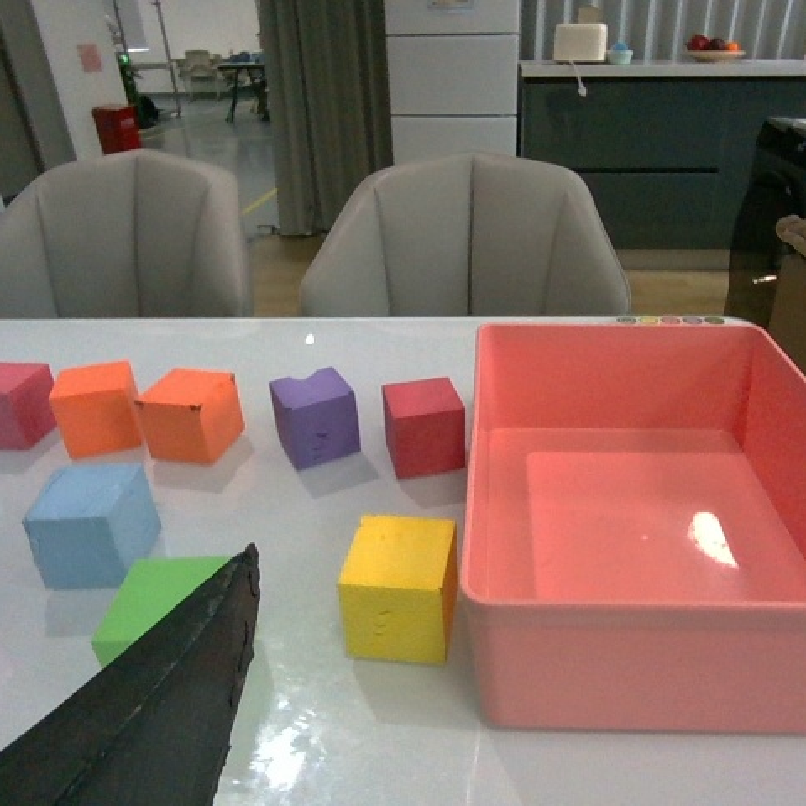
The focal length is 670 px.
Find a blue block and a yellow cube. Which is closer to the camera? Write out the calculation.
Blue block: pixel (93, 524), depth ≈ 43.2 cm
Yellow cube: pixel (398, 571), depth ≈ 38.0 cm
Depths: 38.0 < 43.2
Answer: yellow cube
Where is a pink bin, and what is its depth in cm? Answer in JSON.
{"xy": [664, 474], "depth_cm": 56.4}
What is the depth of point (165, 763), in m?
0.074
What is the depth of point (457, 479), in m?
0.568
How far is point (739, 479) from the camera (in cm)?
55.5
